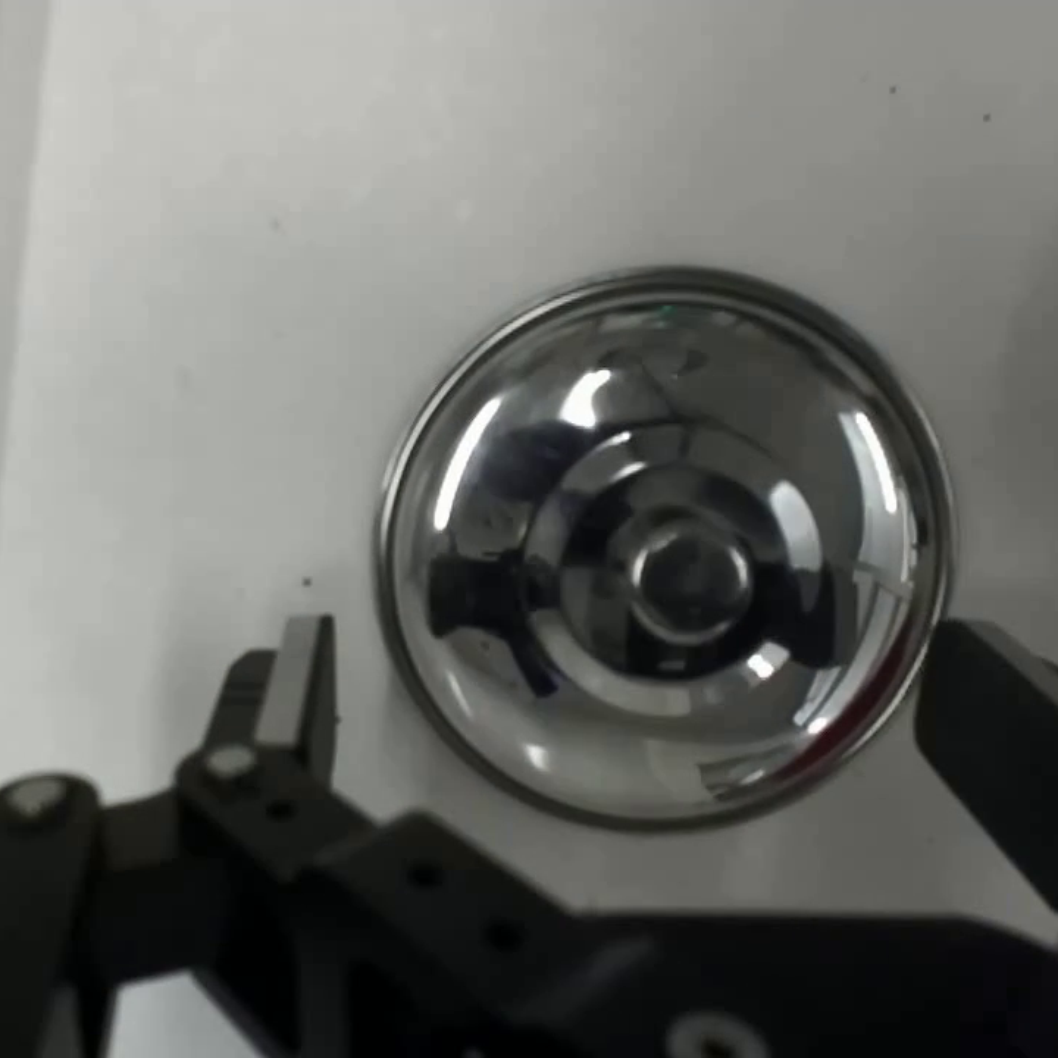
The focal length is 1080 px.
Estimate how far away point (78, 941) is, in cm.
9.2
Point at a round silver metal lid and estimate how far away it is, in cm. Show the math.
Location: (670, 509)
Edges: (463, 750), (866, 347)
Apparent span = √((866 - 463)² + (750 - 347)²) = 570 px
Real span ≈ 9.3 cm
Distance = focal length · real span / apparent span = 1080 · 9.3 / 570 = 17.6 cm
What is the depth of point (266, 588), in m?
0.18
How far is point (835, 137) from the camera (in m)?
0.17
